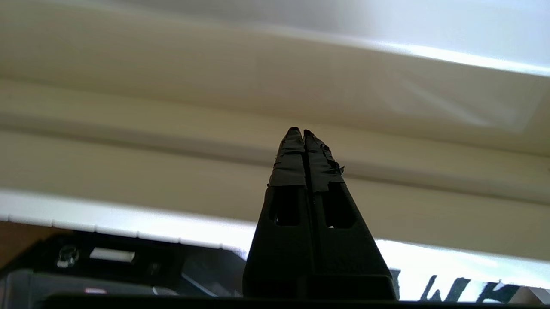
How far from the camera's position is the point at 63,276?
41.5cm

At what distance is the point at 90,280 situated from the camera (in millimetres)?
413
